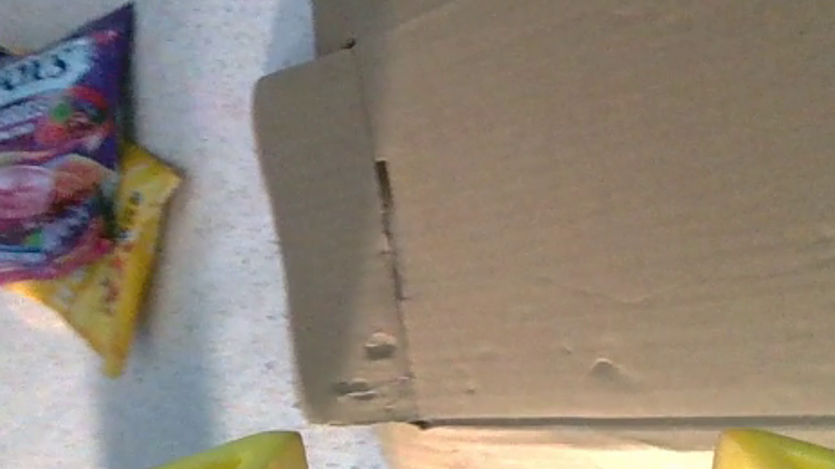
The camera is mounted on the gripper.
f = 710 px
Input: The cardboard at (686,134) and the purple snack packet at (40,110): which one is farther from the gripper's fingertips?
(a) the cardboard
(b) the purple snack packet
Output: b
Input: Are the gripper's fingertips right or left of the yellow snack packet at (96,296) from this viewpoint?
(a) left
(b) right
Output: b
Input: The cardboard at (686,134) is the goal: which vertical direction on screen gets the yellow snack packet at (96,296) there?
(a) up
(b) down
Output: a
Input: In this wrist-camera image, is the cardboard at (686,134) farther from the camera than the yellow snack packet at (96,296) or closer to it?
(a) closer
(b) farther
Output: a
